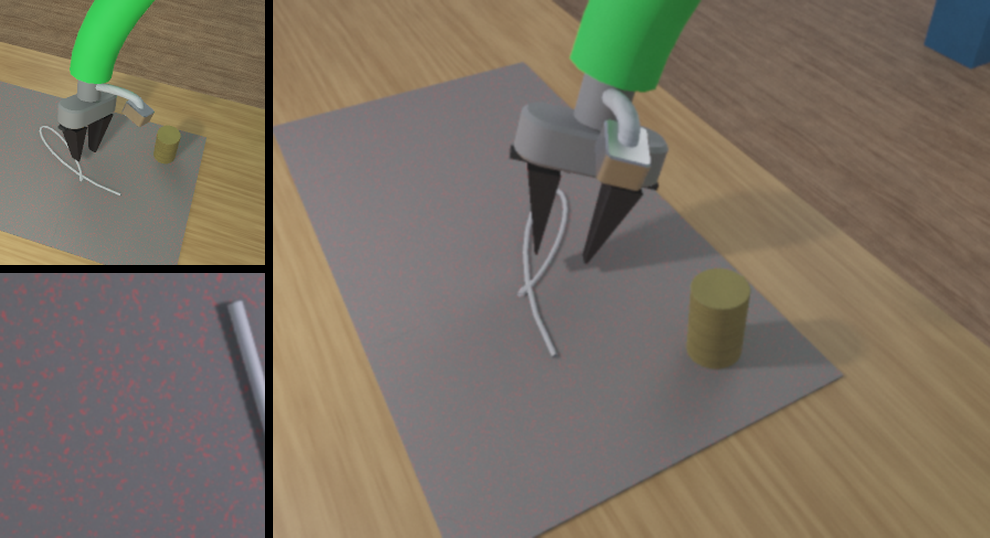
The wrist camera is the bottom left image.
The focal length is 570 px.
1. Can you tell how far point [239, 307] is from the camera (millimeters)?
157
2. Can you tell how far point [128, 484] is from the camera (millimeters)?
158
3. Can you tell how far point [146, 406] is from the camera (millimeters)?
158
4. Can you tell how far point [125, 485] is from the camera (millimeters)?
157
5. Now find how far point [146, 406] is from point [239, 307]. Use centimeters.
3.7
